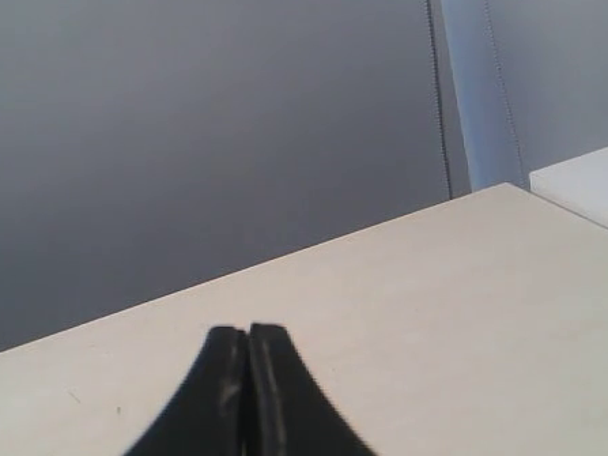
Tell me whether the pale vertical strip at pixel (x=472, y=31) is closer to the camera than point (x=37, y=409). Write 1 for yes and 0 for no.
0
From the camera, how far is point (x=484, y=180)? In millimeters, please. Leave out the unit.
1033
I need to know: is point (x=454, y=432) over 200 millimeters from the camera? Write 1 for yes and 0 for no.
1
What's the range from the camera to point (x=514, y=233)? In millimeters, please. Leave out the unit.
644
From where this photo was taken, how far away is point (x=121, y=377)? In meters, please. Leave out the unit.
0.575
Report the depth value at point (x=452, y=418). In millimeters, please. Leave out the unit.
443
